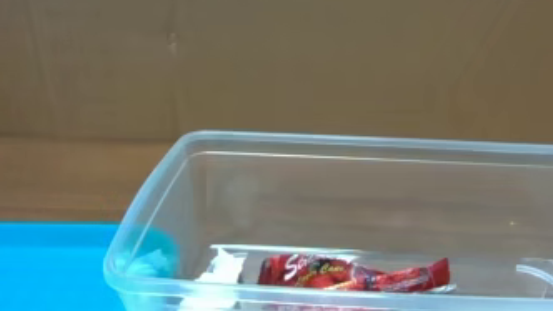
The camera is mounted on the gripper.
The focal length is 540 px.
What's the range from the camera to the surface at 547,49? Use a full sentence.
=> From the look of it, the surface at 547,49 is 0.568 m from the camera.
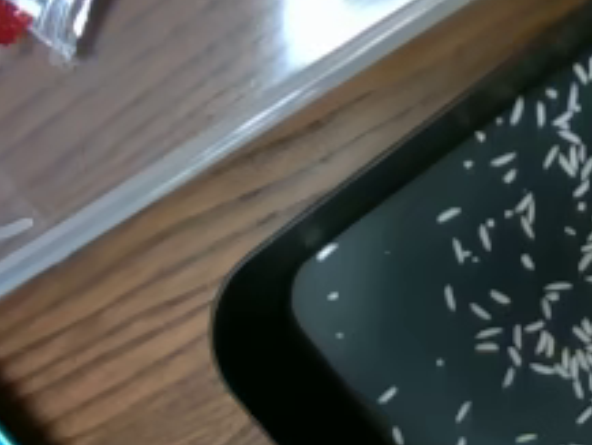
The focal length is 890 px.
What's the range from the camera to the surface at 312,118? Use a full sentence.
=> From the look of it, the surface at 312,118 is 0.252 m from the camera.
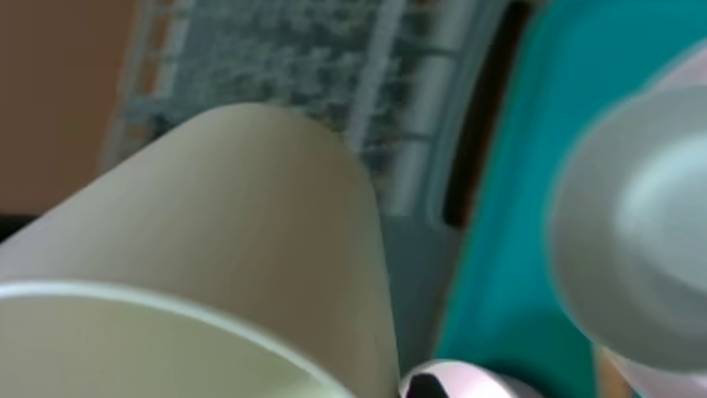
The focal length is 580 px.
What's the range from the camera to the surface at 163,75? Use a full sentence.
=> From the look of it, the surface at 163,75 is 0.736 m from the camera.
